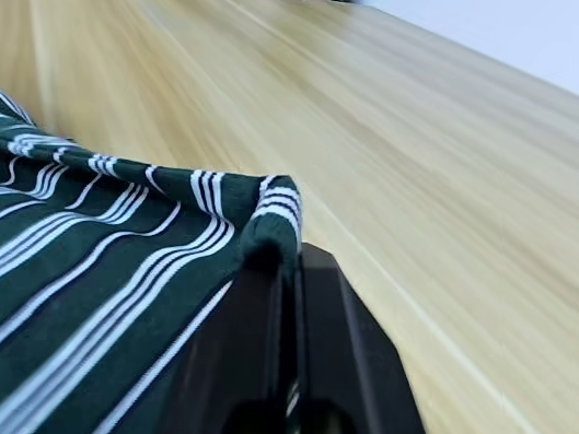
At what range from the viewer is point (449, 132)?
1.271 feet

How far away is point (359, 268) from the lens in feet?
0.674

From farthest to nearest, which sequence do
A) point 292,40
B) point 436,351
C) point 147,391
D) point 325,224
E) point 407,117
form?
1. point 292,40
2. point 407,117
3. point 325,224
4. point 436,351
5. point 147,391

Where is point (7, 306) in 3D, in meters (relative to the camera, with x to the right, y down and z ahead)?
(-0.110, 0.035, 0.130)

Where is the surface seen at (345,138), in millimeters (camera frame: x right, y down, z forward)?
(56, -79, 332)

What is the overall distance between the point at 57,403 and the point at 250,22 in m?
0.638

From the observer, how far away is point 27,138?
182 mm

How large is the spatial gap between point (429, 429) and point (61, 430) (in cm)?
14.2

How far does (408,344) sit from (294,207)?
0.118 meters

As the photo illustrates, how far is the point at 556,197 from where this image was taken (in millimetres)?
314

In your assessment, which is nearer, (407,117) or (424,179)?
(424,179)

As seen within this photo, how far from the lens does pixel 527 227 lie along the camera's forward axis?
26.8 cm

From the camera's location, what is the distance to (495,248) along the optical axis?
24.2cm

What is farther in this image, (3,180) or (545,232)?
(545,232)

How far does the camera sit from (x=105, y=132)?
0.885 feet

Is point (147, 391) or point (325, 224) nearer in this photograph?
point (147, 391)

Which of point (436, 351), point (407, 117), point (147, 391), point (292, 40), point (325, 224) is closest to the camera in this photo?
point (147, 391)

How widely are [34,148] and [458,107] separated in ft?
1.545

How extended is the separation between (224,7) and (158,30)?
23.8 centimetres

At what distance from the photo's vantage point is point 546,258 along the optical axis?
0.795ft

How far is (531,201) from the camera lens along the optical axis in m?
0.299

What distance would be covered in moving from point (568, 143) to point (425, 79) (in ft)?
0.712

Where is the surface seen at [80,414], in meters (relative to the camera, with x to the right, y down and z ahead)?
(-0.071, 0.067, 0.113)
